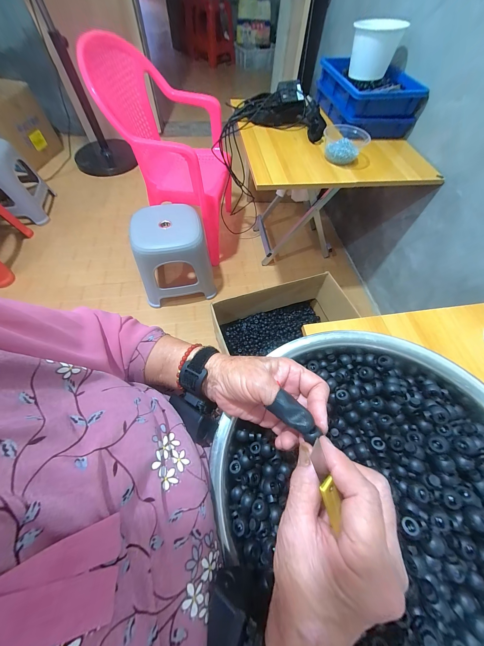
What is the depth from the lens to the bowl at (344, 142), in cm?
68.7
